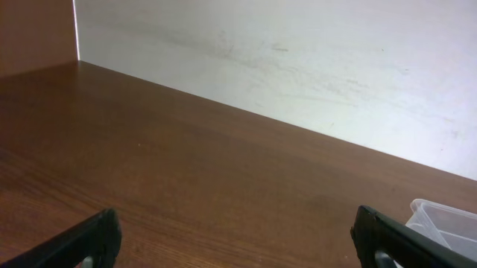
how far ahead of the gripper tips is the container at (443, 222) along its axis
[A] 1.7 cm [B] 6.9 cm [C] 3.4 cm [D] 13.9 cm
[D]
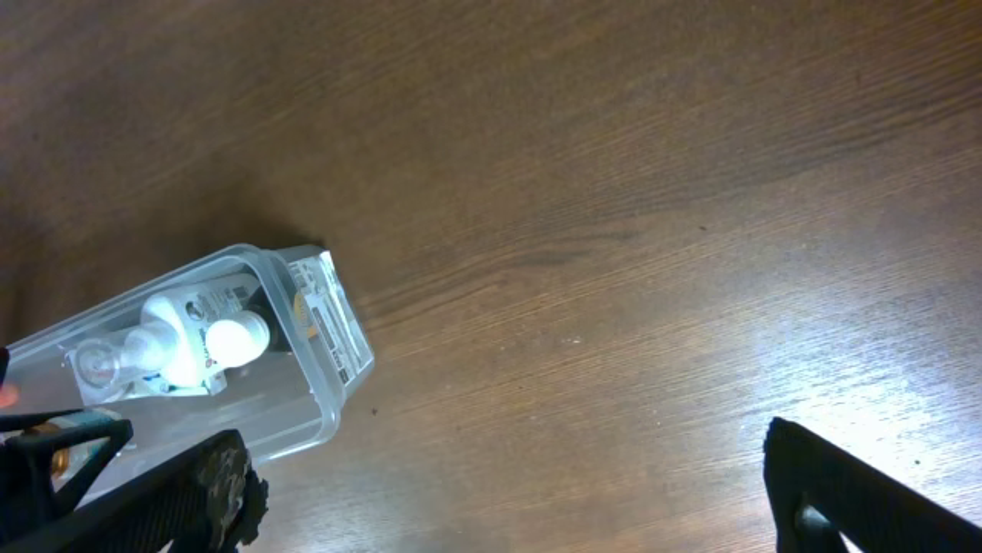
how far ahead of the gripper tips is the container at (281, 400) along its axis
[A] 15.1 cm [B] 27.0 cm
[B]
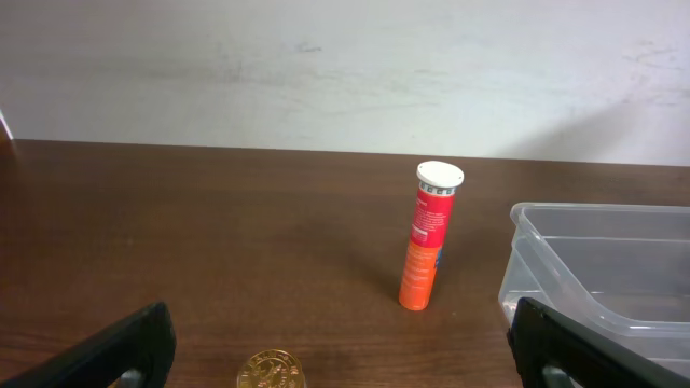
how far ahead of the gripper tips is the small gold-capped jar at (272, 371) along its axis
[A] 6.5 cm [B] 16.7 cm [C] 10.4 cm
[C]
